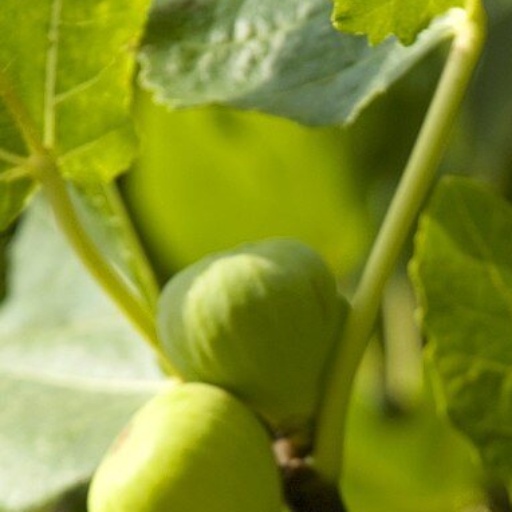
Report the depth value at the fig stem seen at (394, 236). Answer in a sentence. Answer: It's roughly 17.1 inches from the lens.
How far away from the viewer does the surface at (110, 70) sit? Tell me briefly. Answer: Somewhere near 16.7 inches.
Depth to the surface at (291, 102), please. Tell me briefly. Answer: 17.9 inches, roughly.
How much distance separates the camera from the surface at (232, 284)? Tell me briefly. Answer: 16.5 inches, roughly.
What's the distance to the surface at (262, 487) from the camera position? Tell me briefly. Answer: Close to 16.4 inches.
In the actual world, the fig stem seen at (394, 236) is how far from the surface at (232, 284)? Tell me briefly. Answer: About 1.2 inches.
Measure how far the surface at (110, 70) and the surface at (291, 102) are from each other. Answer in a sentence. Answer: My estimate is 1.6 inches.
